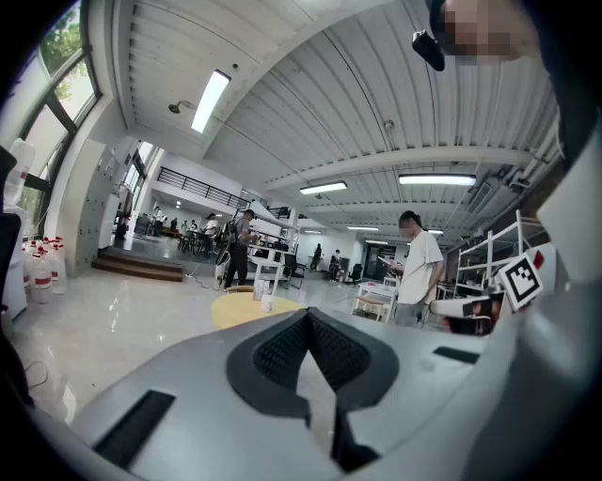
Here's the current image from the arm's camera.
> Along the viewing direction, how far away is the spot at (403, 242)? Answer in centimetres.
453.6 cm
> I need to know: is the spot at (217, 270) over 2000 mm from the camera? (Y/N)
Y
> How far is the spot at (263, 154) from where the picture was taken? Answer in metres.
2.675 m
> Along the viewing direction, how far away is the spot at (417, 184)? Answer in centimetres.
237.0 cm
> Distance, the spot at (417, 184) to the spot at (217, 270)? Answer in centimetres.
493.2 cm
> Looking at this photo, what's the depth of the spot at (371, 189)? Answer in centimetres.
313.7 cm
